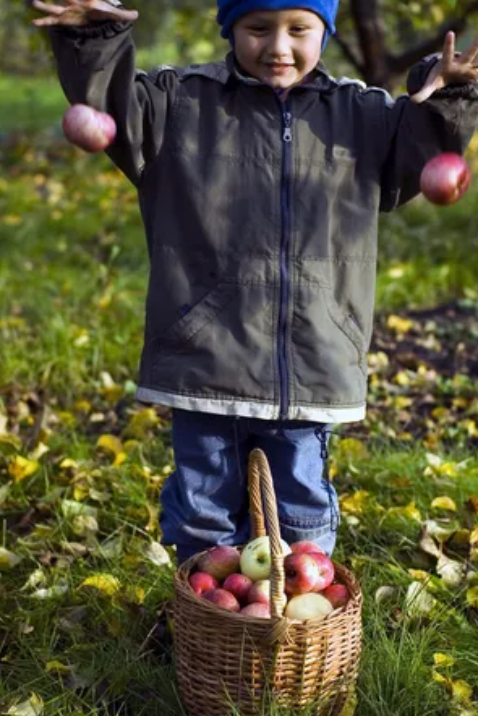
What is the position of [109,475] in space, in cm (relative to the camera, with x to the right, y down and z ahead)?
(-40, 36, 361)

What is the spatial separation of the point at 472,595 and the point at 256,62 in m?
1.39

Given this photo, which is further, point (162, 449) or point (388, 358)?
point (388, 358)

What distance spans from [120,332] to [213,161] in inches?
98.5

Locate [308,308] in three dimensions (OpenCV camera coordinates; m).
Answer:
(0.15, -0.11, 2.55)

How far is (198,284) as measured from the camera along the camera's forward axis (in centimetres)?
256

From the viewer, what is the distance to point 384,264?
6.01 m

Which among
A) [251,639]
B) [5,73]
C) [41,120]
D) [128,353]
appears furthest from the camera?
[5,73]

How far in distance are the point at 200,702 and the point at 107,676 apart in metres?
0.29

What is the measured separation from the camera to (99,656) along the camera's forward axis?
8.92ft

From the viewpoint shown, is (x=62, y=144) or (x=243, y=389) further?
(x=62, y=144)

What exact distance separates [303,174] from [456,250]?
377cm

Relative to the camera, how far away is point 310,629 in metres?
2.34

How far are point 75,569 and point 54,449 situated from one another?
849mm

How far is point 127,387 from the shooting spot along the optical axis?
439cm

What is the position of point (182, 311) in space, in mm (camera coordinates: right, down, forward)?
(-123, -100, 2545)

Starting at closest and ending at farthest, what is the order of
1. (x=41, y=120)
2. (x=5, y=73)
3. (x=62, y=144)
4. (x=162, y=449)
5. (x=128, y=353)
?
(x=162, y=449)
(x=128, y=353)
(x=62, y=144)
(x=41, y=120)
(x=5, y=73)

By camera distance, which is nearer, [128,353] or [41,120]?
[128,353]

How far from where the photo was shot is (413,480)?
356 cm

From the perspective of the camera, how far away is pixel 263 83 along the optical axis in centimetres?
249

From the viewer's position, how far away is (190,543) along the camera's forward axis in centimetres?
279

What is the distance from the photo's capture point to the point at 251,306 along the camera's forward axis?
2.54 meters

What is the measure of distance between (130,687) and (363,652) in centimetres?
53
